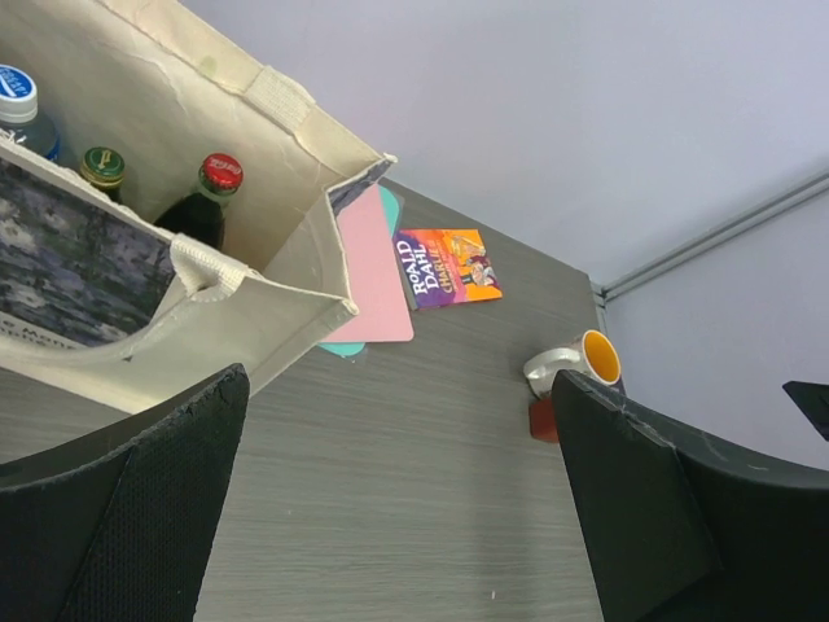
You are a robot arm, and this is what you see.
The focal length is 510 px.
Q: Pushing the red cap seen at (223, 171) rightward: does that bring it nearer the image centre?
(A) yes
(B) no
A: A
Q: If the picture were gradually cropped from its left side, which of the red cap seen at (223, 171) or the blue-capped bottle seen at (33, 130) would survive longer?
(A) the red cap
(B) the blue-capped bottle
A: A
